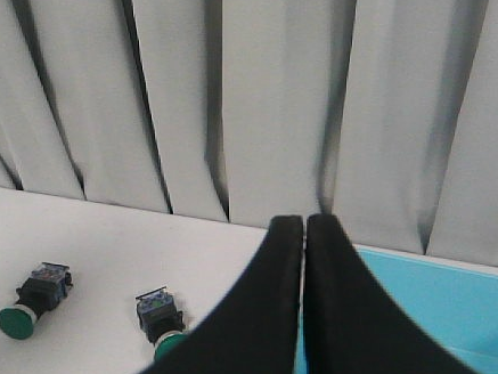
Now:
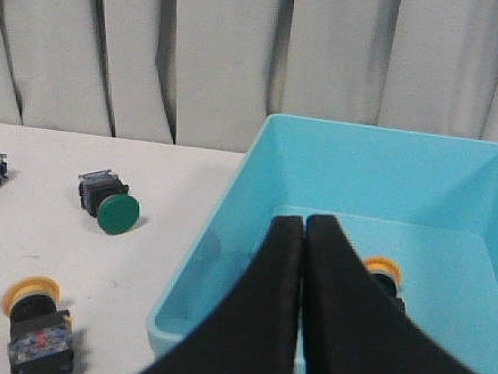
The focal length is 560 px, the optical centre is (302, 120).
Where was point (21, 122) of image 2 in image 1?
[84, 197]
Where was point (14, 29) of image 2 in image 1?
[67, 121]
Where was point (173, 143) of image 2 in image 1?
[228, 222]
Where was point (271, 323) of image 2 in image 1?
on the gripper
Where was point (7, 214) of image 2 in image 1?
[73, 339]
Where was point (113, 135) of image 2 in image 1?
[170, 212]
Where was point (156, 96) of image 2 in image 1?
[208, 185]
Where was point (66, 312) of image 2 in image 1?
out of view
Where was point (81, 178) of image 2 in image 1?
[138, 300]
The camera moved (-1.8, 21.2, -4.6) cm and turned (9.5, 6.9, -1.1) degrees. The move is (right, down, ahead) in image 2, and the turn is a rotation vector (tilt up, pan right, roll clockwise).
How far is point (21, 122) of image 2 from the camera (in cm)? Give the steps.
In image 1: (84, 197)
Lens distortion: small
With the camera's turn undone = (84, 197) rotated by (-9.5, -6.9, 1.1) degrees = (-11, 297)
Parallax in y = 297 - 122 = 175 px
Pixels from centre = 297 - 120 = 177 px
Depth = (focal length * move down - pixels from centre * move ahead) / parallax = (560 * 21.2 - 177 * (-4.6)) / 175 = (11872 - (-814.2)) / 175 = 12686.2 / 175 = 72.5 cm
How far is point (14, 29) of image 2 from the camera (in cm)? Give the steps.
In image 1: (67, 121)
Lens distortion: small
With the camera's turn undone = (67, 121) rotated by (-9.5, -6.9, 1.1) degrees = (-22, 212)
Parallax in y = 212 - 29 = 183 px
Pixels from centre = 212 - 120 = 92 px
Depth = (focal length * move down - pixels from centre * move ahead) / parallax = (560 * 21.2 - 92 * (-4.6)) / 183 = (11872 - (-423.2)) / 183 = 12295.2 / 183 = 67.2 cm
